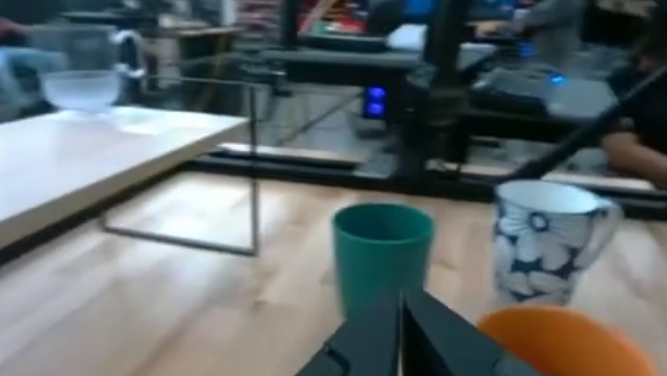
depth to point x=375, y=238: 17.4 inches
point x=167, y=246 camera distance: 23.4 inches
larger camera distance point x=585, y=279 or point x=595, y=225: Point x=585, y=279
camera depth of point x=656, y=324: 19.1 inches
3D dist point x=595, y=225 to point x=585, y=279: 6.2 inches
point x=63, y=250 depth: 22.3 inches
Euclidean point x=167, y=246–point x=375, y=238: 10.8 inches
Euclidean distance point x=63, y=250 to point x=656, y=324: 24.8 inches
